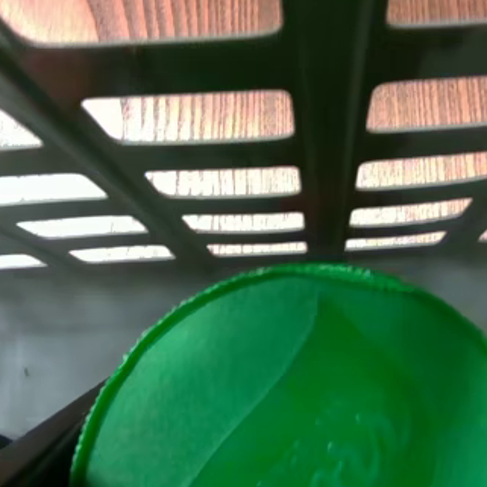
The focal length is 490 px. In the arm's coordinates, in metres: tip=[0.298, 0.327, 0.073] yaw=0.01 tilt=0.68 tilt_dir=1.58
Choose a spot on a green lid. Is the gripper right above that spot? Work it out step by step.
Green lid: at (314, 386)
Spot straight below the gripper: (312, 399)
Gap right in the image ≈ 0.000 m
Gap up in the image ≈ 0.006 m
Image right, in the arm's axes = (cos(yaw), sin(yaw)) = (cos(0.01), sin(0.01)) = (1.000, 0.010)
Image up, in the arm's axes = (-sin(yaw), cos(yaw)) = (-0.010, 1.000)
Move = gap right · image right + gap up · image up = 0.000 · (1.000, 0.010) + 0.006 · (-0.010, 1.000) = (0.000, 0.006) m
Goal = tip + move = (0.298, 0.327) + (0.000, 0.006) = (0.298, 0.333) m
Distance to move = √(0.000² + 0.006²) = 0.006 m
Lined up (within 0.02 m)? 0.006 < 0.02, so yes
